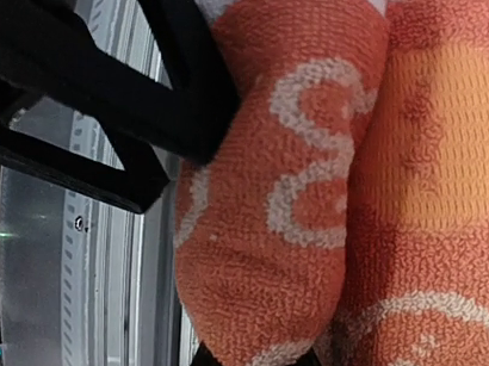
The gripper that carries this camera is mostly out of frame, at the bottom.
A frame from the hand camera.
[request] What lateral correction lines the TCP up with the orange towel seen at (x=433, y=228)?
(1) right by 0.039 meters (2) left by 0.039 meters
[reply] 1
